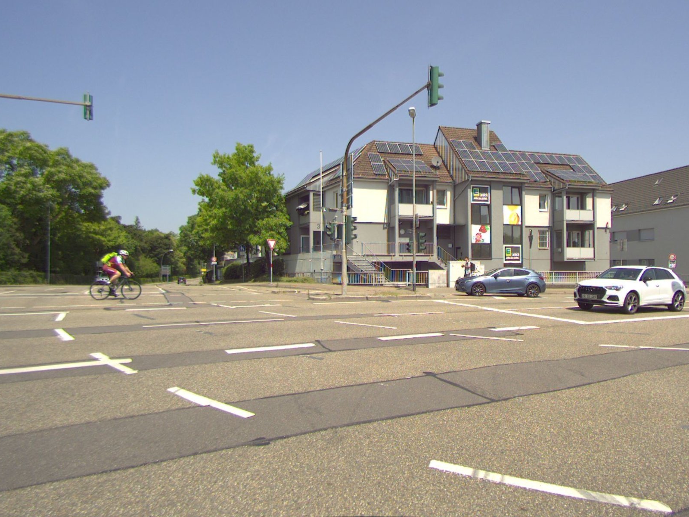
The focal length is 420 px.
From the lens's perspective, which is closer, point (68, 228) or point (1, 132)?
point (1, 132)

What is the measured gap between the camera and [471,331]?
907 cm

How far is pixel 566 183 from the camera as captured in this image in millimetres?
34419

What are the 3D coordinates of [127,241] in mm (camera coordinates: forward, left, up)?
(78927, 38903, 2964)

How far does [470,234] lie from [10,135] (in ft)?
170

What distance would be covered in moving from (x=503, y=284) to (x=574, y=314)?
821 centimetres

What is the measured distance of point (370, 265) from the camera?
30.0m

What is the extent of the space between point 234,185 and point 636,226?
140 ft

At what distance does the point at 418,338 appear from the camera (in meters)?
8.15

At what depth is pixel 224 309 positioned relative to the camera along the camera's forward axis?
39.1 ft

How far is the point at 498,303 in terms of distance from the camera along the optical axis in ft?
49.2

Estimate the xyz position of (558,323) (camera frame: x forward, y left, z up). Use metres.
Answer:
(10.30, -5.37, -1.57)

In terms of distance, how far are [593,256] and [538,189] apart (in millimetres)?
7247

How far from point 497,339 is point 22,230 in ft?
185

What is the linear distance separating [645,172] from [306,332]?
56082 mm

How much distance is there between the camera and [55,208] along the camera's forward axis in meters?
53.5

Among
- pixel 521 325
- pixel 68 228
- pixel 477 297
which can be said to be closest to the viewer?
pixel 521 325

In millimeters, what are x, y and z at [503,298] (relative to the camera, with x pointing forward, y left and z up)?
(17364, -6674, -1598)

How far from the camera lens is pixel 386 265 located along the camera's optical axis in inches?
1299

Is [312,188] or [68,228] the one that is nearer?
[312,188]

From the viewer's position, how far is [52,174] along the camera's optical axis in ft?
155

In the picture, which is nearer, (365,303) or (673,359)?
(673,359)

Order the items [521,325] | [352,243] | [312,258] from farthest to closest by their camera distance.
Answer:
1. [312,258]
2. [352,243]
3. [521,325]
